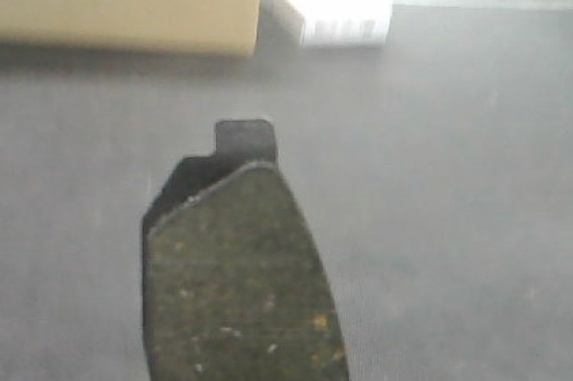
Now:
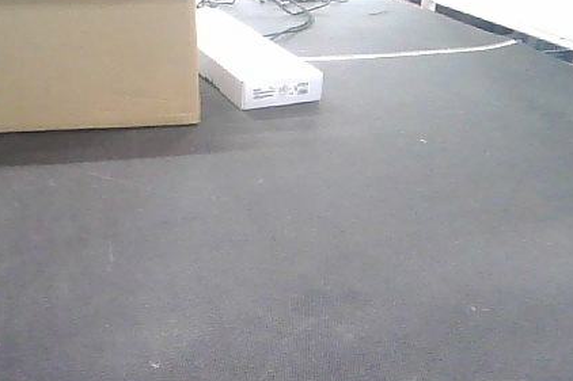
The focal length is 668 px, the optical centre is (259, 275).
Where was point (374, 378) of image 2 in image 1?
[417, 358]
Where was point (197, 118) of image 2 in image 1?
[252, 52]
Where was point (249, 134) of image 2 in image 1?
[305, 73]
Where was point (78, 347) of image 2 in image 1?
[106, 284]
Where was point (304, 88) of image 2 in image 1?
[369, 29]
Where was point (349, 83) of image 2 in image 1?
[418, 28]
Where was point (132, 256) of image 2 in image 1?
hidden
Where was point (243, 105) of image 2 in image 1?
[302, 41]
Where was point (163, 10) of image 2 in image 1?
out of view
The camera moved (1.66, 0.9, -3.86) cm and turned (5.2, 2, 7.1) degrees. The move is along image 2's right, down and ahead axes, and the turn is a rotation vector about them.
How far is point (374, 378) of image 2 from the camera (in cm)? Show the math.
In image 1: (417, 358)
Lens distortion: small
Without the rotation = (417, 358) rotated by (-5.2, -2, -7.1) degrees = (408, 400)
Shift in x = 408 - 374 = 34 px
Pixels from centre = 408 - 259 = 149 px
Depth = (focal length * move right - pixels from centre * move ahead) / shift = (668 * 1.66 - 149 * (-3.86)) / 34 = (1108.88 - (-575.14)) / 34 = 1684.02 / 34 = 49.5 cm
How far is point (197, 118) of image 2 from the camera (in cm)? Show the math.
In image 1: (252, 52)
Lens distortion: small
Without the rotation = (252, 52) rotated by (-5.2, -2, -7.1) degrees = (206, 121)
Shift in x = 206 - 197 = 9 px, too small to triangulate
Estimated depth ≈ 97.7 cm
